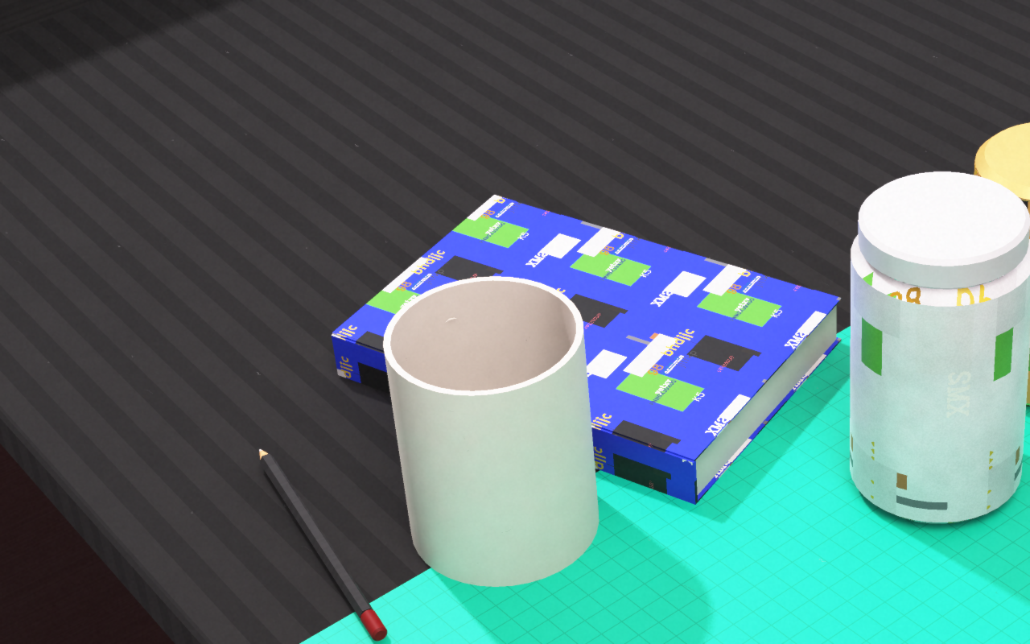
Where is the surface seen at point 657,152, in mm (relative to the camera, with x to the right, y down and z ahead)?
(82, -97, 1253)

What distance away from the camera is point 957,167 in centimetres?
121.2

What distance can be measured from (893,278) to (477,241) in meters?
0.296

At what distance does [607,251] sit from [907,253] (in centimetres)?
25.6

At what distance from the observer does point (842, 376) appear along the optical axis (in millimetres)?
1066

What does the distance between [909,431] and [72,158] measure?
1.916 ft

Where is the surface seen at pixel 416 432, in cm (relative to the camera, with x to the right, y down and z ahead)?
(-4.2, 4.7, 93.1)

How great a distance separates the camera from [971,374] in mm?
919

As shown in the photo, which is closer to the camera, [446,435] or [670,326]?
[446,435]

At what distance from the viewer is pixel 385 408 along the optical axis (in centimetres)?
107.9

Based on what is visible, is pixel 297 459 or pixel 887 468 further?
pixel 297 459

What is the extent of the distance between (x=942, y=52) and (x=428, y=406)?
1.758 ft

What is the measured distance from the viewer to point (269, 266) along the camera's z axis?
119.1 centimetres

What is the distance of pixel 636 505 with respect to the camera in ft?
3.287

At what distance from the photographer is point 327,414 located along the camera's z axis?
1.079 metres

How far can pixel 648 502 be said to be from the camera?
1002mm

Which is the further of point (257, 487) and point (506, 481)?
point (257, 487)

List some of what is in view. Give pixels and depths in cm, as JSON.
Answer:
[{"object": "pencil", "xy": [323, 548], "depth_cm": 98.5}, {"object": "mug", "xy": [496, 447], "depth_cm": 91.9}]
